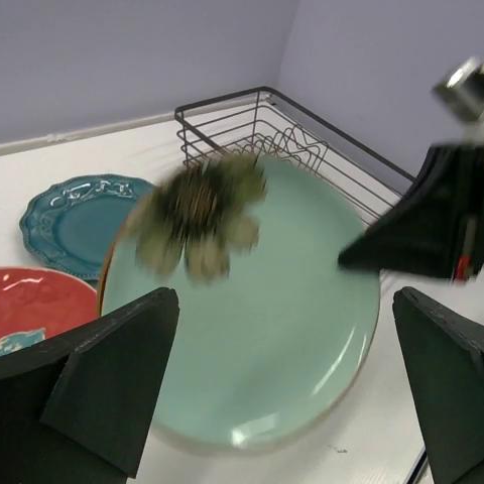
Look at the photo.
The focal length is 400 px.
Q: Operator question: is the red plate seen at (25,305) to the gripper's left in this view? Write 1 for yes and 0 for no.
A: 1
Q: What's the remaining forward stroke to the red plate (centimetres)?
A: ~13.6 cm.
